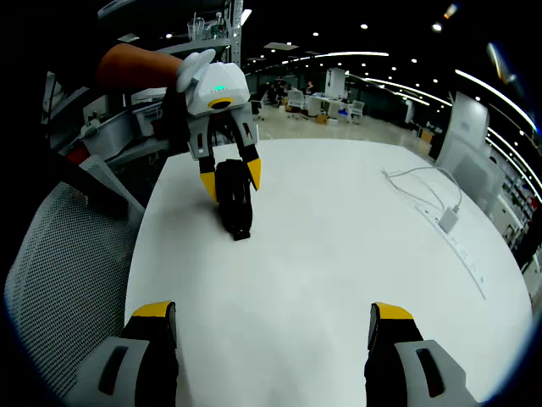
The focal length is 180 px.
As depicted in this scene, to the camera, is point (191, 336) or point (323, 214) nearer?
point (191, 336)

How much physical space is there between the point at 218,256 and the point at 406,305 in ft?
0.830

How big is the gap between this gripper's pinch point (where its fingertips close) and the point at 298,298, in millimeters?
66

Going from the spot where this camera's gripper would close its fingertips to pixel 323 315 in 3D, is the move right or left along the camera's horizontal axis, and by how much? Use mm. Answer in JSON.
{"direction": "right", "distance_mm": 48}

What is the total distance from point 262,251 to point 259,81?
18.947 ft

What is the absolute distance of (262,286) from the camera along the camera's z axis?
0.191m

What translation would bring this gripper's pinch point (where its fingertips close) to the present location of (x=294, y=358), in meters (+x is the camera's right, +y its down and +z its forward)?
(0.016, 0.074, 0.006)

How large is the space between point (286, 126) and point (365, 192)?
3.145 metres

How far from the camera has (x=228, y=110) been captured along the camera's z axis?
0.685 feet

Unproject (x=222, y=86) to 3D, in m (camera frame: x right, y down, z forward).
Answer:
(-0.056, -0.142, 0.155)

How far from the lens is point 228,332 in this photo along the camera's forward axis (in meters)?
0.149

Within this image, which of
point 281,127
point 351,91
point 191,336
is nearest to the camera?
point 191,336

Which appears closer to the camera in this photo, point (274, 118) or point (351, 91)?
point (274, 118)

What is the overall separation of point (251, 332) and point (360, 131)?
404.0 cm

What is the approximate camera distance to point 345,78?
12.413ft

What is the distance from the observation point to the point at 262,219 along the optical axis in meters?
0.269

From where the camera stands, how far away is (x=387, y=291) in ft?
0.587

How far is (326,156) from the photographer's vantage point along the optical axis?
0.448m

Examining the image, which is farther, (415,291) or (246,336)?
(415,291)

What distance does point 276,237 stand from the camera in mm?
243

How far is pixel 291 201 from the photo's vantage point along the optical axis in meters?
0.300

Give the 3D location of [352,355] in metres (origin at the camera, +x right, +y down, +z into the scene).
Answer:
(0.080, 0.142, 0.127)

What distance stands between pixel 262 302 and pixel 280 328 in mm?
35

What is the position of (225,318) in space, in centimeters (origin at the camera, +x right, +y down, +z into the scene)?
(-5.0, 10.6, 16.0)

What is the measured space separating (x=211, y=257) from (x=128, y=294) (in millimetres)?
132

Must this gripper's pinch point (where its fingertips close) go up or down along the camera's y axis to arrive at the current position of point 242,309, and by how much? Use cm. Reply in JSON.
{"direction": "down", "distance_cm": 3.7}

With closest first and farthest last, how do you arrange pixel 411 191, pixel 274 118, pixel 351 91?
1. pixel 411 191
2. pixel 274 118
3. pixel 351 91
